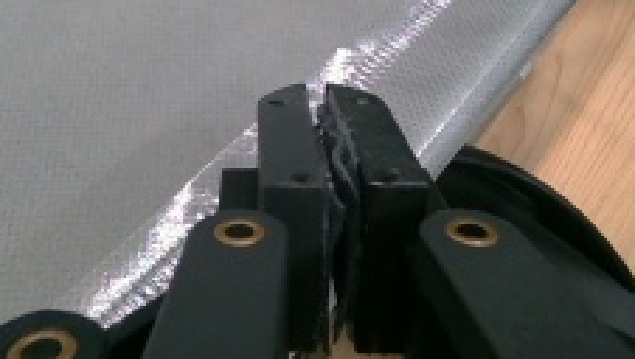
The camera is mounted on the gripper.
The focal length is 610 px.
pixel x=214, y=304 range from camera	0.063 meters.
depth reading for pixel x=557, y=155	0.388 meters.
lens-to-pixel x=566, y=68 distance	0.428 meters.
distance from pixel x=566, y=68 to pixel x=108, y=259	0.398 meters.
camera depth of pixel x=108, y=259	0.098 meters.
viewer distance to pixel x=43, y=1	0.129 meters.
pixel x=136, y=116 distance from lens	0.119 meters.
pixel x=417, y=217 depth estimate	0.081 meters.
